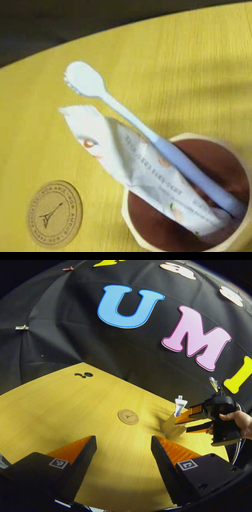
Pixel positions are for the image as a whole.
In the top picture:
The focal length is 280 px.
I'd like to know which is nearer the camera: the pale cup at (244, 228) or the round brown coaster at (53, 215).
pale cup
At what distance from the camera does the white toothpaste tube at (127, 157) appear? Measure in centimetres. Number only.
13.7
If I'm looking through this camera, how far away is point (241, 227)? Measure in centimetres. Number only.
11.4
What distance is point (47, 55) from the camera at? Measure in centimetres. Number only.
50.0
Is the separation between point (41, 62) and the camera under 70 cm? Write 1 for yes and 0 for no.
1
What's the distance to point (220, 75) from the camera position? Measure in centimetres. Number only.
28.9
